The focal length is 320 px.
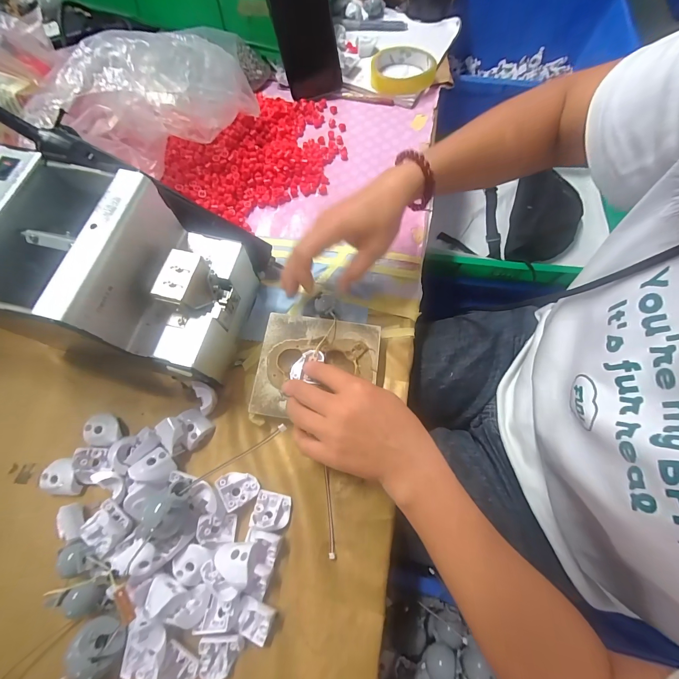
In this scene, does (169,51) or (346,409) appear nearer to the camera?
(346,409)

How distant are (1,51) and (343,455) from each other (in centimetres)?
55.3

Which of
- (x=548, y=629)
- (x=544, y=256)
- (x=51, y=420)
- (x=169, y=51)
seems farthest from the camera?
(x=544, y=256)

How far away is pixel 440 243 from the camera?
74.3 cm

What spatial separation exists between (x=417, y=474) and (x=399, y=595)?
26.8cm

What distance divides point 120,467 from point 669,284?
427 mm

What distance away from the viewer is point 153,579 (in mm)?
257

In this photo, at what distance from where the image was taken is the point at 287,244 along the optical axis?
0.385m

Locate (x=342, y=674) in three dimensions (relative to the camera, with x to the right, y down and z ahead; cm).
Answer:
(0.3, 25.8, 24.3)

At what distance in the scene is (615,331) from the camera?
215mm

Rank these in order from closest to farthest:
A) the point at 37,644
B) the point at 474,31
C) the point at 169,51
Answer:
1. the point at 37,644
2. the point at 169,51
3. the point at 474,31

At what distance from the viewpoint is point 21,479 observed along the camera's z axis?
305 mm

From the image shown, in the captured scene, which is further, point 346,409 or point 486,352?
point 486,352

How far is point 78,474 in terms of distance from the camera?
0.288 m

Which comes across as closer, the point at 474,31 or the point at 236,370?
the point at 236,370

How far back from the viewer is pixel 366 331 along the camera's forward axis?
0.320 meters

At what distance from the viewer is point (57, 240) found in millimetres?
235

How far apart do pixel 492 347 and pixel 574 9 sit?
3.994 ft

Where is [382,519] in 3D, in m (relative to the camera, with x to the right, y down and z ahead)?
(0.038, 0.162, 0.284)

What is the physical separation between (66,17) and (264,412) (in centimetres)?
64.6

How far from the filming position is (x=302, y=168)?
1.361ft

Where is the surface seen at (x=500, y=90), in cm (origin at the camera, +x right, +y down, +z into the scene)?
(37.6, -58.3, 73.9)

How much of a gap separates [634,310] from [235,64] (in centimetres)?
48.3
